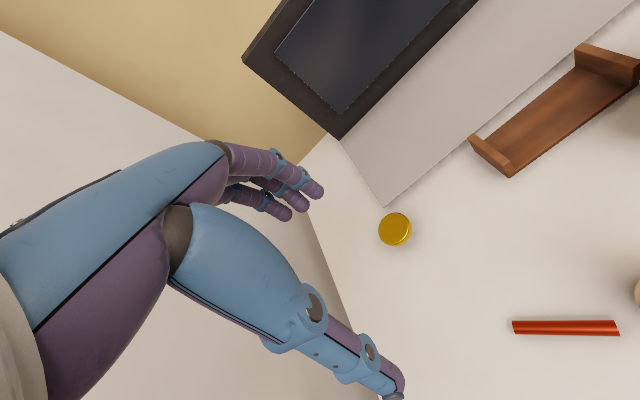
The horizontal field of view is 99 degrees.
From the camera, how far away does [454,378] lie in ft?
1.19

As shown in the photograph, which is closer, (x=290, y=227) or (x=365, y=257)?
(x=365, y=257)

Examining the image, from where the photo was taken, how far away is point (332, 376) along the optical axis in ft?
1.83

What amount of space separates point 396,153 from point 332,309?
1.422 ft

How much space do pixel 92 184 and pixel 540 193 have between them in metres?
0.47

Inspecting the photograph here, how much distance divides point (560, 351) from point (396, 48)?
55.3cm

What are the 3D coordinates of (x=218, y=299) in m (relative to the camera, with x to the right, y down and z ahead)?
(-0.031, 0.031, 0.084)

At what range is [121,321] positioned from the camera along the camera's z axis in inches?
2.39

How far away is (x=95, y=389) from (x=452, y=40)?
79.1cm

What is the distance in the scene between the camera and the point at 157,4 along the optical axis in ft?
2.27

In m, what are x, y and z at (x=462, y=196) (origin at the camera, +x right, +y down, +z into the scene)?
(0.232, -0.006, 0.443)

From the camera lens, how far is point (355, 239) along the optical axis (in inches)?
21.85

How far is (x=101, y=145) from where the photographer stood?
0.53 meters

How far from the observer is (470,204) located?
430 mm

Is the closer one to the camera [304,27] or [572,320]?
[572,320]

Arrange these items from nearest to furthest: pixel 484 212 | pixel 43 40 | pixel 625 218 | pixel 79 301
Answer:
pixel 79 301, pixel 625 218, pixel 484 212, pixel 43 40

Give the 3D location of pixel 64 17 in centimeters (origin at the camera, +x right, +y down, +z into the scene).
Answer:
(-61.7, -44.1, 65.8)

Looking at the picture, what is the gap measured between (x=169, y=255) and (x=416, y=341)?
429 millimetres

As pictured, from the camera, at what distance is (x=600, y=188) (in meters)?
0.33

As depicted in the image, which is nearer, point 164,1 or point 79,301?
point 79,301

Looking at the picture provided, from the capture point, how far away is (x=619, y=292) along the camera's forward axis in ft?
0.96

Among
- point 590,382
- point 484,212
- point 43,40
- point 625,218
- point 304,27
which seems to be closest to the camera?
point 590,382

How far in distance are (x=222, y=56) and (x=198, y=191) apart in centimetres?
87.3
